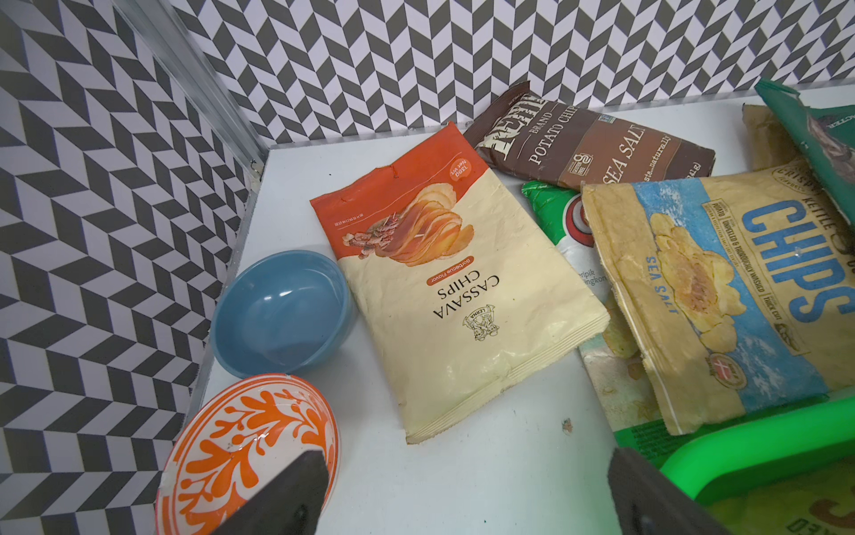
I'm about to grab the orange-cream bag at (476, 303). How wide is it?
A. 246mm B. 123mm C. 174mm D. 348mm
C
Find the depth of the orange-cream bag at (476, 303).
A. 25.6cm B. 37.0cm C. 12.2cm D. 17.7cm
A
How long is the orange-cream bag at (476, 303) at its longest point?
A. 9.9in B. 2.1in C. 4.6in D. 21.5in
A
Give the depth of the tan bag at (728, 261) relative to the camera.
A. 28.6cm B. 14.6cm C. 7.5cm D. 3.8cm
A
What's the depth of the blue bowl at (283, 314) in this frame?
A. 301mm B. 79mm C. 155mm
A
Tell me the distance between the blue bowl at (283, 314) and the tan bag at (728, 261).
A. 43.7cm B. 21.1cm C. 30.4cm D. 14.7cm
A
